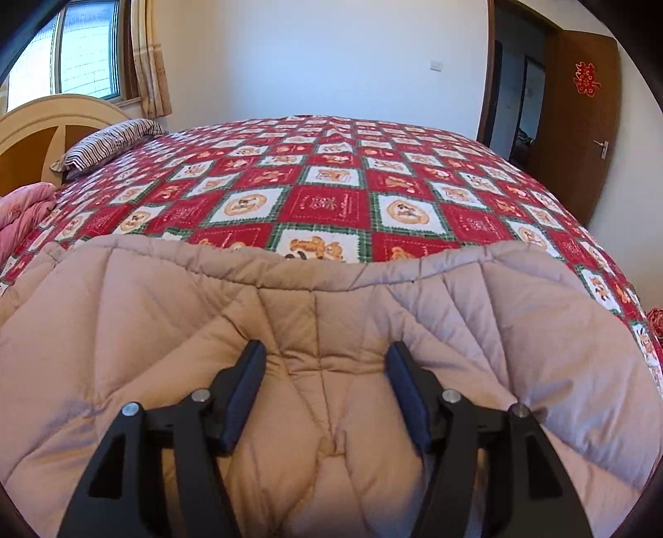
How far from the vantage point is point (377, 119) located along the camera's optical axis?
157.1cm

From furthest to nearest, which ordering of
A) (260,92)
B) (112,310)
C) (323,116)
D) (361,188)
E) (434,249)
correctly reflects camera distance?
(260,92)
(323,116)
(361,188)
(434,249)
(112,310)

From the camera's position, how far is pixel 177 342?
0.125 meters

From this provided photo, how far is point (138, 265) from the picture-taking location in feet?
0.510

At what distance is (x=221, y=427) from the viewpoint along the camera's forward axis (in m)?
0.066

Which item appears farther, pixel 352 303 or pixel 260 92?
pixel 260 92

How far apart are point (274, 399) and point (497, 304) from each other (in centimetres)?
13.9

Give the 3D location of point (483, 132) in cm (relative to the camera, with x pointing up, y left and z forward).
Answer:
(124.0, -131.3, 151.9)

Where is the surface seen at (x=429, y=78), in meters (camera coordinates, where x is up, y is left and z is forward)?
(1.506, -0.771, 1.292)

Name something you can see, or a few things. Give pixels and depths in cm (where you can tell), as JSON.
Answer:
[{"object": "jacket", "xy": [331, 315], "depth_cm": 13.6}, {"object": "brown door", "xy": [580, 124]}]

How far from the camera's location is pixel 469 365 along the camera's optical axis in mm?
108

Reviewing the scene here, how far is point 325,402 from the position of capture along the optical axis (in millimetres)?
104

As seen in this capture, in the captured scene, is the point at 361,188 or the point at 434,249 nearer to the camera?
the point at 434,249

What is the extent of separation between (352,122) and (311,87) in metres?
1.014

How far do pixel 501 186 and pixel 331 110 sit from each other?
1.596m

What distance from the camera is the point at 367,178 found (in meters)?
0.353

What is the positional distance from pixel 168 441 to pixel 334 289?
0.384 ft

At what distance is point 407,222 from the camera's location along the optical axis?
262mm
